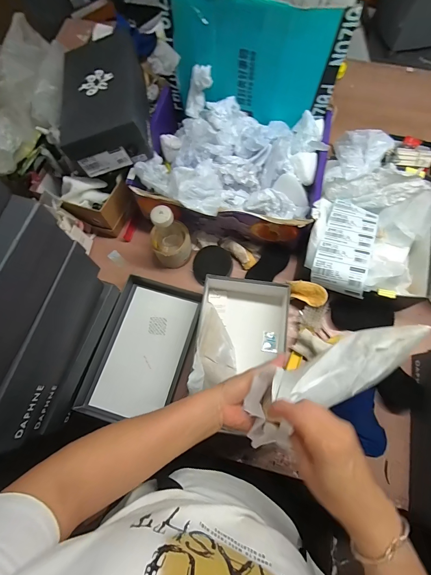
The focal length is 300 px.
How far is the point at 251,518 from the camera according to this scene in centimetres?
33.9

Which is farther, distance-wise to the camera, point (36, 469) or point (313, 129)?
point (313, 129)

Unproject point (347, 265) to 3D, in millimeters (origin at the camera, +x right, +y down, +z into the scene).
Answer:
(260, -43, 579)

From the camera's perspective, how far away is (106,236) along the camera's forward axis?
2.493ft

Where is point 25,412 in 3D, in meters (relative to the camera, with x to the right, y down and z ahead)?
(-0.270, 0.179, 0.420)

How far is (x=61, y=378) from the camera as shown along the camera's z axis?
544 mm

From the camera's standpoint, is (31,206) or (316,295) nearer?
(31,206)

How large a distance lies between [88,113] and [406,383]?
0.85 m

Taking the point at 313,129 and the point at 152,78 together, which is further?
the point at 152,78

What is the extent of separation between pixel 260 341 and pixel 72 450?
427mm

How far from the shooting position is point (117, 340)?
65.9cm

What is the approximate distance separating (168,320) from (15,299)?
14.09 inches

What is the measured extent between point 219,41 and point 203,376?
2.167 ft

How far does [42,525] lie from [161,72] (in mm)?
987

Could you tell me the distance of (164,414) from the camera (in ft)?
1.25

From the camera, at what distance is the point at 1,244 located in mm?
321

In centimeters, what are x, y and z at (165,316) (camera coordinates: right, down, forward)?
(-11.4, 6.8, 67.8)

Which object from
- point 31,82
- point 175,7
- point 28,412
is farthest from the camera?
point 31,82

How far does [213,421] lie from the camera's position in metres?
0.40

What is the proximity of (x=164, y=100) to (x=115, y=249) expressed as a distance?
372mm

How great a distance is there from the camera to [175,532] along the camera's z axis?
0.857ft

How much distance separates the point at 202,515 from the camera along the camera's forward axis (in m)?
0.30

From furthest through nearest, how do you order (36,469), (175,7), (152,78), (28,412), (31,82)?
(152,78) > (31,82) > (175,7) > (28,412) > (36,469)
